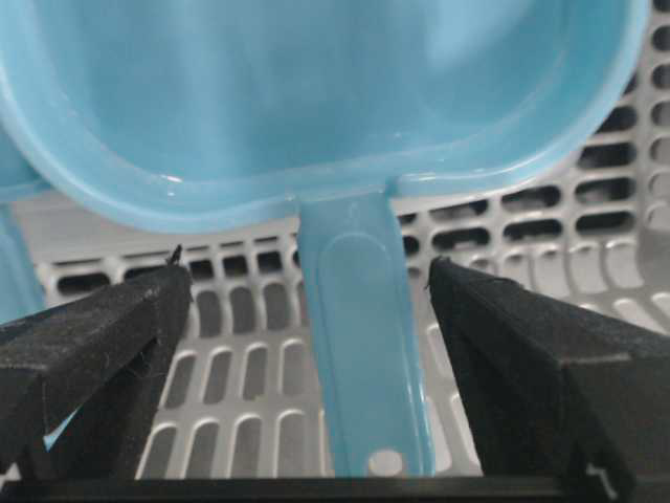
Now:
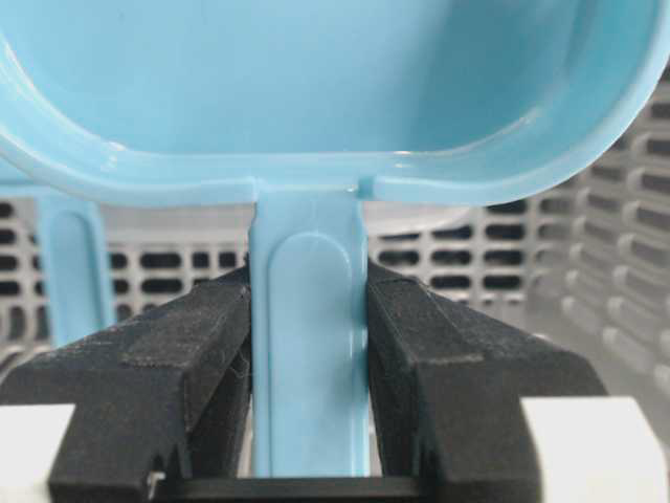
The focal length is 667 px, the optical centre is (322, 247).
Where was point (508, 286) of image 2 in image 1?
[612, 226]
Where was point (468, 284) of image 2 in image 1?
[557, 230]
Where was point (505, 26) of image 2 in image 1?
out of view
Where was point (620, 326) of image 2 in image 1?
out of view
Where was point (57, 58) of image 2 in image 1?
out of view
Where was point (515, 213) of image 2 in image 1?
[617, 130]
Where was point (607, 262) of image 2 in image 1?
out of view
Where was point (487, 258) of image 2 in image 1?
[581, 193]
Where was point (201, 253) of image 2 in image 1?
hidden
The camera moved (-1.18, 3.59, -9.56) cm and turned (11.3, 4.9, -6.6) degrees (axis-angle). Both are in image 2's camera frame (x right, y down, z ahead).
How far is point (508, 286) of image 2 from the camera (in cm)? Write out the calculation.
Match in image 1: (612, 226)
Lens distortion: small
Corrected for the turn = (612, 226) rotated by (-11.3, -4.9, 6.6) degrees = (544, 387)
Parallax in y = 387 - 286 = 101 px
Pixels from centre = 387 - 247 = 140 px
Depth = (focal length * move down - pixels from centre * move ahead) / parallax = (667 * 3.59 - 140 * (-9.56)) / 101 = (2394.53 - (-1338.4)) / 101 = 3732.93 / 101 = 37.0 cm
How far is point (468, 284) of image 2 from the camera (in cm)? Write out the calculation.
Match in image 1: (557, 230)
Lens distortion: small
Corrected for the turn = (557, 230) rotated by (-11.3, -4.9, 6.6) degrees = (491, 385)
Parallax in y = 385 - 284 = 101 px
Pixels from centre = 385 - 247 = 138 px
Depth = (focal length * move down - pixels from centre * move ahead) / parallax = (667 * 3.59 - 138 * (-9.56)) / 101 = (2394.53 - (-1319.28)) / 101 = 3713.81 / 101 = 36.8 cm
